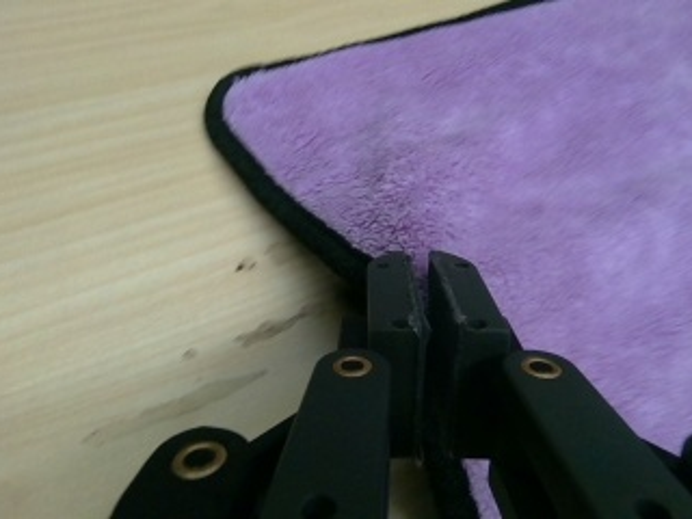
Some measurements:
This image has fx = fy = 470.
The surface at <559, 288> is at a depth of 16.4 cm.
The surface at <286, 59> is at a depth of 21.1 cm.
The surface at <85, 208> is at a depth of 16.4 cm.
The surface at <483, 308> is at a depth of 8.4 cm.
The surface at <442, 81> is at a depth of 20.9 cm.
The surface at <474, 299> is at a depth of 8.7 cm.
